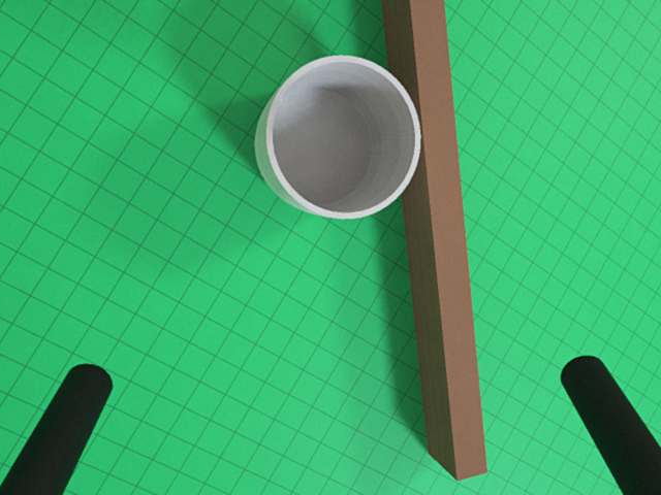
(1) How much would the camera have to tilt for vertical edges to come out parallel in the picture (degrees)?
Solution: 73°
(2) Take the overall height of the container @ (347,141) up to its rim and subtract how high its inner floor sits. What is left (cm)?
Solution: 3.2 centimetres
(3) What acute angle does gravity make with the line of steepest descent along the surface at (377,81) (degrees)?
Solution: 1°
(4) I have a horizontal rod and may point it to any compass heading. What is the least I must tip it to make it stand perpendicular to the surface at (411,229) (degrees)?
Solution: 0°
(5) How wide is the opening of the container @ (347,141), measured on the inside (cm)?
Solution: 4.1 centimetres
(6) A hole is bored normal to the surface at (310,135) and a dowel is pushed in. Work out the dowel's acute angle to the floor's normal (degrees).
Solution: 0°
